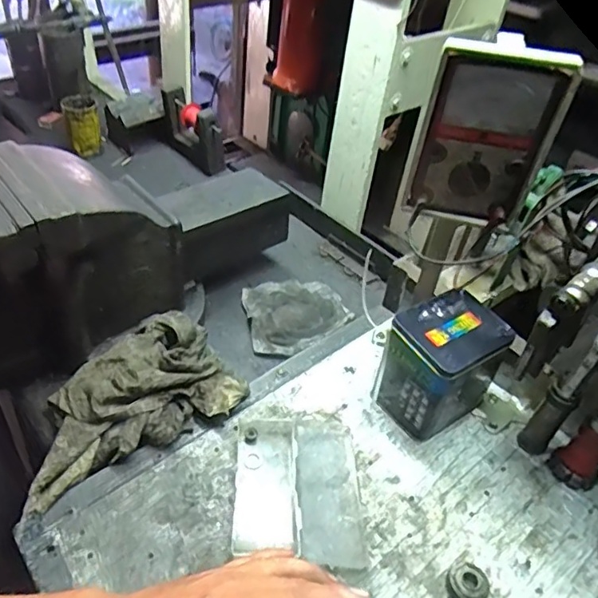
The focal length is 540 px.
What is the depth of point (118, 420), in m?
0.612
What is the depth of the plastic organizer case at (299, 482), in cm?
59.9
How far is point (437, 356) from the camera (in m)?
0.613
